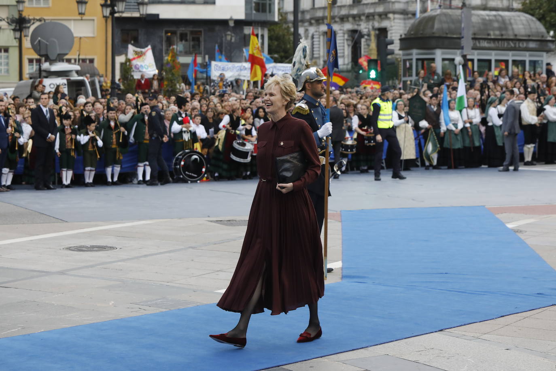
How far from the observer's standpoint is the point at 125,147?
1927 cm

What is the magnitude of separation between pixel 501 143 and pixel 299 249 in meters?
18.1

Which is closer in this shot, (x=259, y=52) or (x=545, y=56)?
(x=259, y=52)

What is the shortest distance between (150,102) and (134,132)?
2.37ft

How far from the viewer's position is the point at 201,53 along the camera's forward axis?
65.0 m

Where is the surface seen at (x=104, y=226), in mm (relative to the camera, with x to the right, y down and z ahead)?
(-2502, 586, 13055)

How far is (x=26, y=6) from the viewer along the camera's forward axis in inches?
2266

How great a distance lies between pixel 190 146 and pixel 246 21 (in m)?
46.6

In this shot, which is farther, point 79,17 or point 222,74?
point 79,17

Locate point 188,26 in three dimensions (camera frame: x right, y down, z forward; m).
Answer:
(-6.45, -11.46, 65.25)

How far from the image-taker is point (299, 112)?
8.64 metres

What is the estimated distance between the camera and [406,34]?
3969 cm

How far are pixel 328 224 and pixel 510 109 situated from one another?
31.1 feet

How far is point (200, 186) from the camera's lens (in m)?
19.0

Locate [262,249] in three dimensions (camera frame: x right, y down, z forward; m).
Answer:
(-0.11, 0.45, 6.43)

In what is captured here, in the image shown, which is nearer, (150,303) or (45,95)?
(150,303)

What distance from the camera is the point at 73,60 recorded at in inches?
2231

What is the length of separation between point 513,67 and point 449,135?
1667 centimetres

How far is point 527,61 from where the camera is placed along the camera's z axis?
1527 inches

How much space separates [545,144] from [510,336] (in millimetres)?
18842

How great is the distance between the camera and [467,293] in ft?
27.3

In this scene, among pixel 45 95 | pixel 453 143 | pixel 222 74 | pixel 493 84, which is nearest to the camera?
pixel 45 95

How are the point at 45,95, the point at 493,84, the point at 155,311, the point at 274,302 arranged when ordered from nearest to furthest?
the point at 274,302 < the point at 155,311 < the point at 45,95 < the point at 493,84
